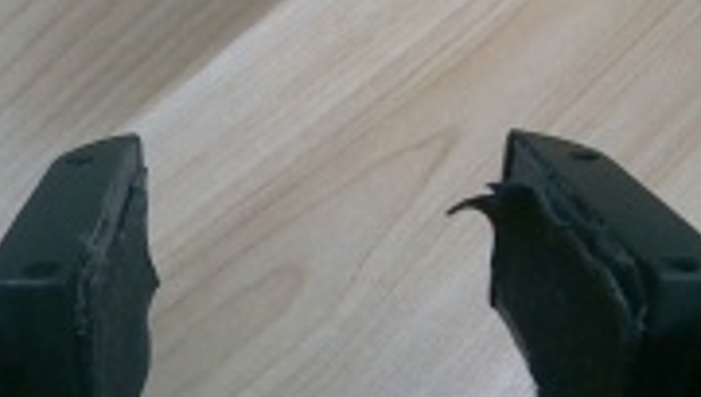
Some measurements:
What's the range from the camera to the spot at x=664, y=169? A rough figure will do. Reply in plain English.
21 centimeters from the camera.
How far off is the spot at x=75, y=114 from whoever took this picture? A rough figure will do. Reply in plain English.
I'd say 18 centimeters.
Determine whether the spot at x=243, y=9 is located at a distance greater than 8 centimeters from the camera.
yep
